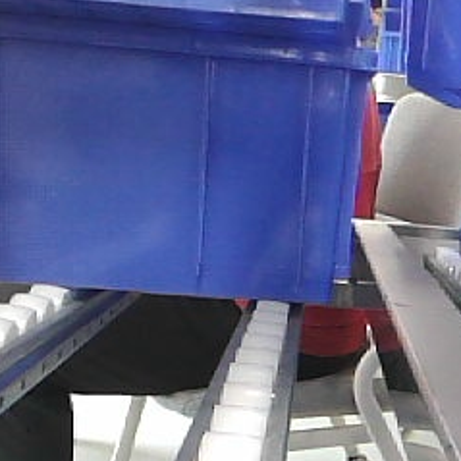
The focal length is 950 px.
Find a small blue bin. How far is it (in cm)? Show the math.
Pixel: (99, 155)
Endpoints: (78, 286), (97, 21)
Apparent span = sqrt((97 - 78)**2 + (286 - 21)**2) = 266 px
Actual span ~ 17.1 cm
Distance from the camera = focal length * actual span / apparent span = 950 * 17.1 / 266 = 61.1 cm
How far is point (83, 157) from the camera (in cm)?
61.1
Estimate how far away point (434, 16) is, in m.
0.874
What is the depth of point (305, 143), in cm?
61.9
